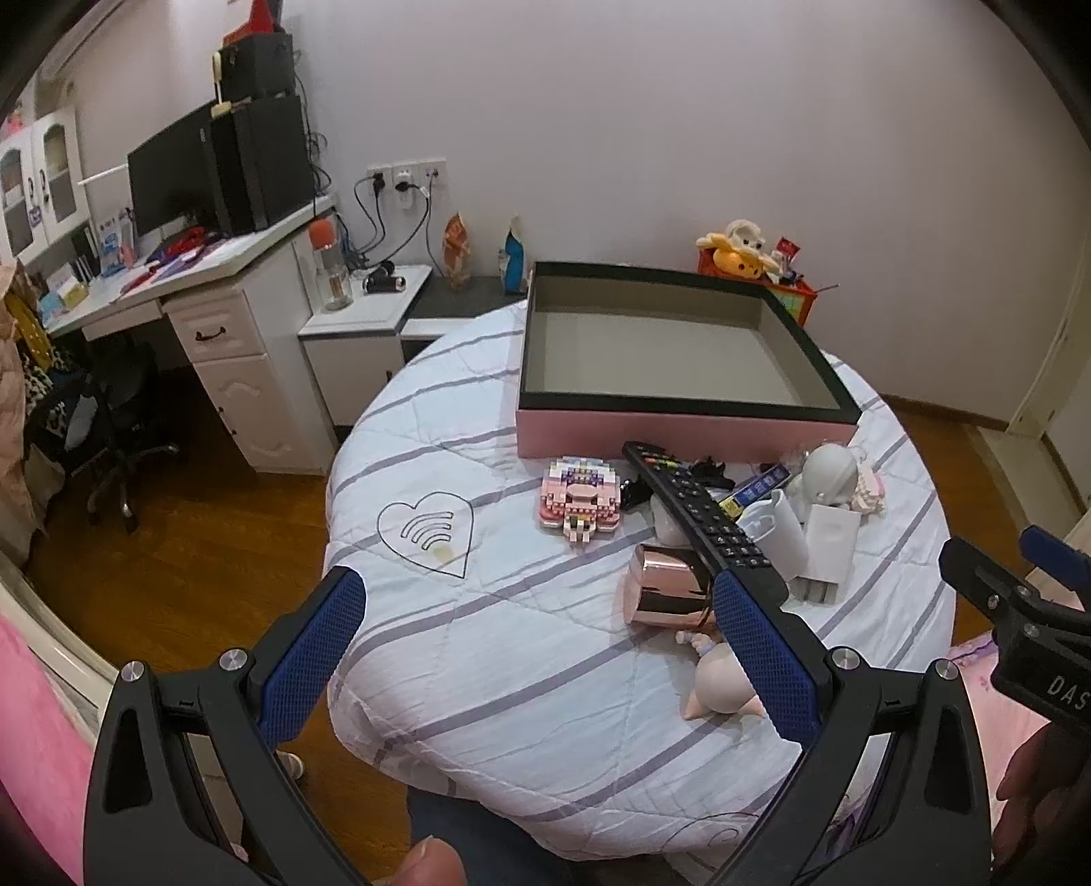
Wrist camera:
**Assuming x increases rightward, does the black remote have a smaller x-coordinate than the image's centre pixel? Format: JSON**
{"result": "no"}

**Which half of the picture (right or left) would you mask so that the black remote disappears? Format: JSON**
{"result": "right"}

